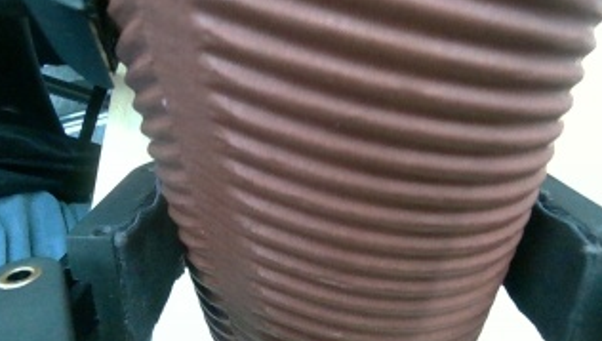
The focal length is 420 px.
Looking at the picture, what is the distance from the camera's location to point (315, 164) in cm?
5.0

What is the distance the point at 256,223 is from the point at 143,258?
2.7 cm

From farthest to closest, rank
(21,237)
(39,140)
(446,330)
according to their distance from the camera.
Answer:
1. (39,140)
2. (21,237)
3. (446,330)

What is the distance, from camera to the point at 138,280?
0.071 meters

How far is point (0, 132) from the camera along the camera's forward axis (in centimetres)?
27.1

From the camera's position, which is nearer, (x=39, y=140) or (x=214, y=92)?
(x=214, y=92)

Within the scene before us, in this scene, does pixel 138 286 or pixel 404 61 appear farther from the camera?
pixel 138 286

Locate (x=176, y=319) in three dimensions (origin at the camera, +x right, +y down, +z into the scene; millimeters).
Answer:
(-58, 70, 195)

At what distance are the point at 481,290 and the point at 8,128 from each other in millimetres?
314

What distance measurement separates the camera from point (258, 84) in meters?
0.046

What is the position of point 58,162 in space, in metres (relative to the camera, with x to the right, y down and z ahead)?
(-0.173, -0.006, 0.293)

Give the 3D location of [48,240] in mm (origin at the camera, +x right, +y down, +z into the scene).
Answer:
(-156, 43, 254)

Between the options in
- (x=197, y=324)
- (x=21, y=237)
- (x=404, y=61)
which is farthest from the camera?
(x=21, y=237)

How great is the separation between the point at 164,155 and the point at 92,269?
0.022m

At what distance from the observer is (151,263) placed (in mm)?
75

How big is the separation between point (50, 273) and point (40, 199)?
25.8cm

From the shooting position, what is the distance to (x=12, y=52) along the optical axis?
1.120ft

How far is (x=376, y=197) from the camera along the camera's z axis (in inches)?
2.05

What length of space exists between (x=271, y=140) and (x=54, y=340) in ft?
0.121

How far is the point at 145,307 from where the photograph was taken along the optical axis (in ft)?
0.242

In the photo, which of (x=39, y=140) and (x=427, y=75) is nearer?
(x=427, y=75)

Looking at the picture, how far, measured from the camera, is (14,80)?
13.88 inches

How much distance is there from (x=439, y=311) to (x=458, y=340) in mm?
11
